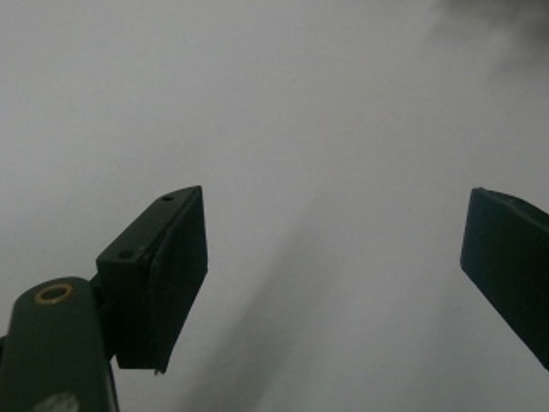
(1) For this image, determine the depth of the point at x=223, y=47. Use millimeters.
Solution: 229 mm
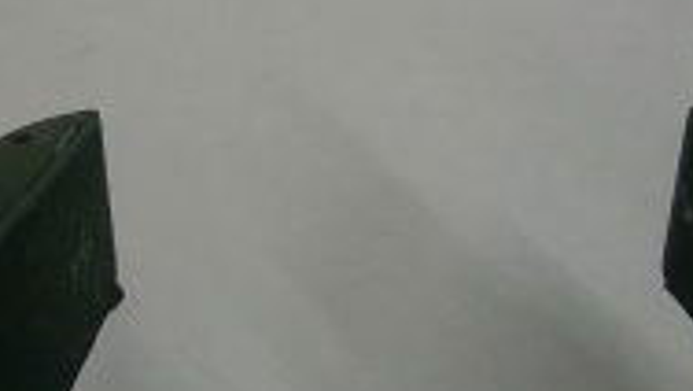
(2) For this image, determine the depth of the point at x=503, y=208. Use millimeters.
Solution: 142 mm
